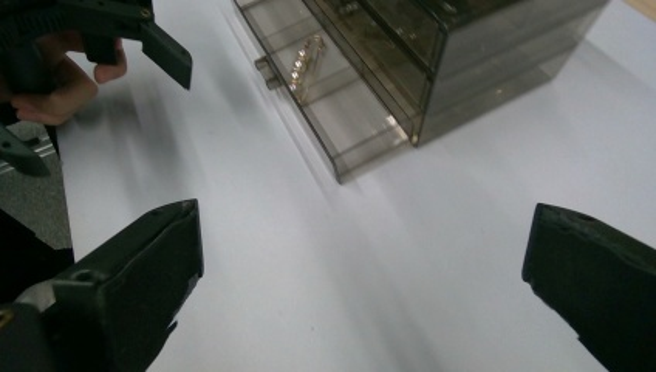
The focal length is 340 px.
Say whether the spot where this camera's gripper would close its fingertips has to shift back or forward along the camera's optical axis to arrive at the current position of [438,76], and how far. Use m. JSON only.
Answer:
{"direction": "forward", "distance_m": 0.082}

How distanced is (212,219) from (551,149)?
250mm

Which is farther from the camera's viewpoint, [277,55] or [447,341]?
[277,55]

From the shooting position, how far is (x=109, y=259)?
6.2cm

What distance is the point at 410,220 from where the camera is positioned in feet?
0.75

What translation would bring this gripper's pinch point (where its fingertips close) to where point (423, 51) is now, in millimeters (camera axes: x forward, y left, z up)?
(80, -46, 83)

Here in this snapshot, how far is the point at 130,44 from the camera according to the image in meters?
0.34

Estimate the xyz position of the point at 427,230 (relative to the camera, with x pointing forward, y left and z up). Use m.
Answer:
(0.224, -0.067, -0.030)

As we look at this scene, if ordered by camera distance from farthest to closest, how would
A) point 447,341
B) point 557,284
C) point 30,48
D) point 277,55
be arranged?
point 277,55, point 30,48, point 447,341, point 557,284

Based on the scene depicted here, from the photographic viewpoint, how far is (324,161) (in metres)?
0.26

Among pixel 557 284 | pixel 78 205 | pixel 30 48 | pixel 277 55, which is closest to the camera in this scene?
pixel 557 284

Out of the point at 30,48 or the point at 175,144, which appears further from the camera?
the point at 175,144

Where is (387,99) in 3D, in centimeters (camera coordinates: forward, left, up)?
(27.4, -4.9, 7.0)

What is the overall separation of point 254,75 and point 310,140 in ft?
0.30

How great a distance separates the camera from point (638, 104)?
249 mm

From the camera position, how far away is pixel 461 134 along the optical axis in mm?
255

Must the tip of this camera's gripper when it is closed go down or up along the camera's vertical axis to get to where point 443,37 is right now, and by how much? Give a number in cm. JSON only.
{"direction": "up", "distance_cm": 8.3}

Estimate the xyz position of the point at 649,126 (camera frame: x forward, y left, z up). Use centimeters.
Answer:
(24.0, -23.0, 4.3)

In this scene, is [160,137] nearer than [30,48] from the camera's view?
No

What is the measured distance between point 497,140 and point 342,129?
0.12 meters

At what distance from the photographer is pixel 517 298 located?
0.652 ft

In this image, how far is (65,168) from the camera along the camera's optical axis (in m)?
0.28

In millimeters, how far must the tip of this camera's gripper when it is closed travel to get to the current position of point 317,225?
125

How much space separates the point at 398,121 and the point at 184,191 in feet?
0.57

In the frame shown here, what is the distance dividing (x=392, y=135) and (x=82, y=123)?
27.4 cm

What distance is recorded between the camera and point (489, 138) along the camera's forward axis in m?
0.25

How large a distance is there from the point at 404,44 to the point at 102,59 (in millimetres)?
204
